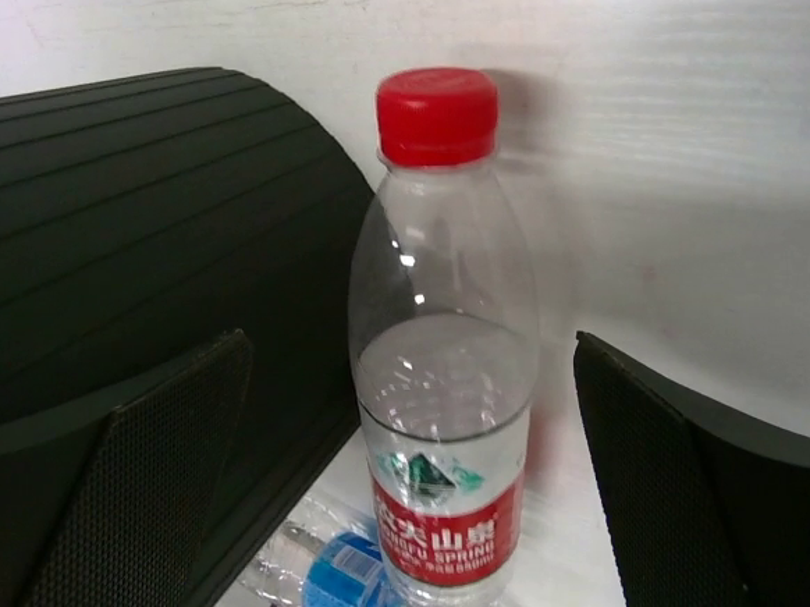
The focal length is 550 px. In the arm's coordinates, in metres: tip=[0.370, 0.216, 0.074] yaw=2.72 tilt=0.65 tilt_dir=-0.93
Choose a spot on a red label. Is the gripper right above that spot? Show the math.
Red label: pixel (457, 550)
Where the gripper would land: (450, 306)
Error right in the image ≈ 0.013 m
Error up in the image ≈ -0.100 m
Image right, in the arm's axes = (cos(yaw), sin(yaw)) = (cos(2.72), sin(2.72)) = (-0.912, 0.409)
Image up, in the arm's axes = (-sin(yaw), cos(yaw)) = (-0.409, -0.912)
Move = error right × image right + error up × image up = 0.013 × (-0.912, 0.409) + (-0.100) × (-0.409, -0.912) = (0.029, 0.097) m
Target = tip + move = (0.370, 0.216) + (0.029, 0.097) = (0.399, 0.313) m
Length of the move = √(0.029² + 0.097²) = 0.101 m
Lined up (within 0.02 m)? 0.101 ≥ 0.02, so no
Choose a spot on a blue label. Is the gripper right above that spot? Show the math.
Blue label: pixel (345, 578)
Where the gripper would land: (450, 306)
Error right in the image ≈ -0.072 m
Error up in the image ≈ -0.237 m
Image right, in the arm's axes = (cos(yaw), sin(yaw)) = (cos(2.72), sin(2.72)) = (-0.912, 0.409)
Image up, in the arm's axes = (-sin(yaw), cos(yaw)) = (-0.409, -0.912)
Move = error right × image right + error up × image up = -0.072 × (-0.912, 0.409) + (-0.237) × (-0.409, -0.912) = (0.163, 0.187) m
Target = tip + move = (0.370, 0.216) + (0.163, 0.187) = (0.533, 0.403) m
Length of the move = √(0.163² + 0.187²) = 0.248 m
Lined up (within 0.02 m)? 0.248 ≥ 0.02, so no
